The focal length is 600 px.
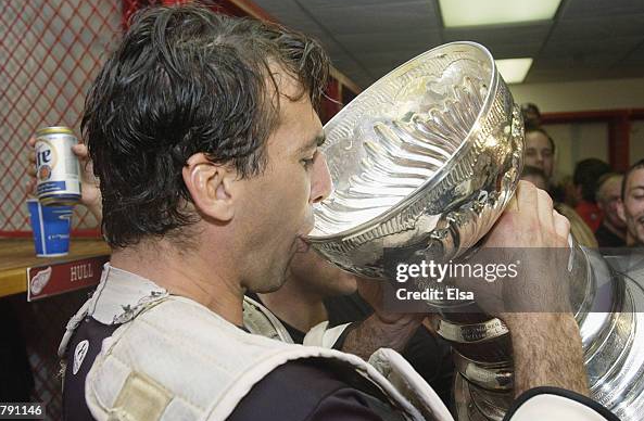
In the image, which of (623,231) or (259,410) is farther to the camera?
(623,231)

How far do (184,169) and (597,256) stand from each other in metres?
0.42

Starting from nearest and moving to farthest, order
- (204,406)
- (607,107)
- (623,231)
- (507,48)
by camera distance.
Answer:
(204,406), (623,231), (507,48), (607,107)

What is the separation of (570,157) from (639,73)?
85 cm

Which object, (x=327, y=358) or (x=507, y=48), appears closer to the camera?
(x=327, y=358)

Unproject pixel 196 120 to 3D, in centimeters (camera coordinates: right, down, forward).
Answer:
(-10, -7, 48)

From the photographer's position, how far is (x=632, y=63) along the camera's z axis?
169 inches

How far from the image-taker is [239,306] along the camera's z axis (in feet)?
1.83

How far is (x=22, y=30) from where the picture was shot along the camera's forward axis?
5.44 ft

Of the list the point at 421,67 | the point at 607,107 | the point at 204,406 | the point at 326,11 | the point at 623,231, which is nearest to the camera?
the point at 204,406

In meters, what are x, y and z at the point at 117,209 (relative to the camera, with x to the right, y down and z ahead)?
(-0.18, 0.00, 0.54)

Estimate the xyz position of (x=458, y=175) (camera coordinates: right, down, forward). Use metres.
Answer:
(0.10, -0.03, 0.45)

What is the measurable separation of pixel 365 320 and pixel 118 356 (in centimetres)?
39

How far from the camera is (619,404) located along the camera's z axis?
0.53 metres

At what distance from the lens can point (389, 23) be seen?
2.90 meters

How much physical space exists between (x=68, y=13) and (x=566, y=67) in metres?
3.93

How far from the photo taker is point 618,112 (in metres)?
4.98

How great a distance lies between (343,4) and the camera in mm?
2529

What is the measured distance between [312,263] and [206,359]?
0.59 meters

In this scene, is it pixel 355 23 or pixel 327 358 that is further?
pixel 355 23

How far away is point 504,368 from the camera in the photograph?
1.87 feet

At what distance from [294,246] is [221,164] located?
4.7 inches

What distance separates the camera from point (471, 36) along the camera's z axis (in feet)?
10.9
